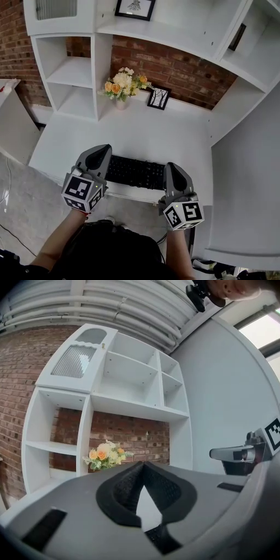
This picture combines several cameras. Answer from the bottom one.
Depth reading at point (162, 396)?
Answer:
49.1 centimeters
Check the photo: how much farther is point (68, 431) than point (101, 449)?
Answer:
15.1 centimeters
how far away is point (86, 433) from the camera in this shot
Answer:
36.4 centimeters
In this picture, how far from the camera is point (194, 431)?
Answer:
80.2 centimeters
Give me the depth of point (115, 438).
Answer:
60.7 centimeters
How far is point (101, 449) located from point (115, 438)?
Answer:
28.9 centimeters
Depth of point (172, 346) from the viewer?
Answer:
98.2 centimeters
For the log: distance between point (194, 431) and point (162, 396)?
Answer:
62.3 centimeters
